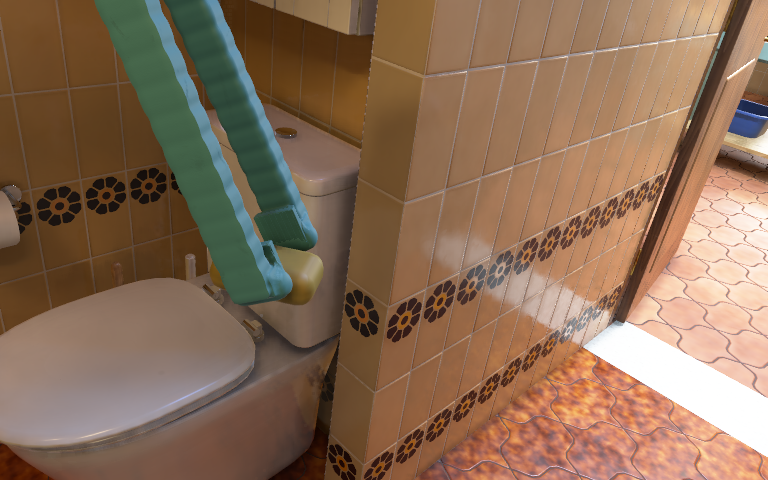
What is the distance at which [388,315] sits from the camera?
1064 millimetres

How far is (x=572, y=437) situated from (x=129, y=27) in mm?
1593

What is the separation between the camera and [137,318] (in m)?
1.158

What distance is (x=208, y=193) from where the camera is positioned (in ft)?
1.395

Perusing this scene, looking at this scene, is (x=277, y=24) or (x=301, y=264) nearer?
(x=301, y=264)

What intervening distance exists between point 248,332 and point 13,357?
1.315ft

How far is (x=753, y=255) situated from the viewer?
277.0 cm

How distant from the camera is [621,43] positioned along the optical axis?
1.248 meters

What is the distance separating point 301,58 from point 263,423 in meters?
0.750

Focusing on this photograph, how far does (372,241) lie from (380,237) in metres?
0.023

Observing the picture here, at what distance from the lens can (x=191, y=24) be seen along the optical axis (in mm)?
456

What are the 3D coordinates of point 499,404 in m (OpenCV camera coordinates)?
(0.317, 0.452, 1.678)

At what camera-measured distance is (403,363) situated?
3.868 feet

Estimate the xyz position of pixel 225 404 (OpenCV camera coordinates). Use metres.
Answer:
(-0.282, 0.293, 1.088)

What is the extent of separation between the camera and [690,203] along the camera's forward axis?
2310 mm

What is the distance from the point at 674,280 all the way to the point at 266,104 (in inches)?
75.17

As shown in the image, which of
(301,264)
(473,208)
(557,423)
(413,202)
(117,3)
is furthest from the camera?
(557,423)

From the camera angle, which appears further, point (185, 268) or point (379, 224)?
point (185, 268)

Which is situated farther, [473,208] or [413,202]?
[473,208]

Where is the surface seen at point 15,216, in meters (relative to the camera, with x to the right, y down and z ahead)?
(-0.690, -0.044, 1.143)

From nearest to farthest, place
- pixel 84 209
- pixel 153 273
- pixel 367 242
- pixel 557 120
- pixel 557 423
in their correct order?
pixel 367 242 → pixel 557 120 → pixel 84 209 → pixel 153 273 → pixel 557 423

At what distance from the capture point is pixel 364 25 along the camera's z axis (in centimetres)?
93.6

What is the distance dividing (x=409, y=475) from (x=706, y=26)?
1.339 metres
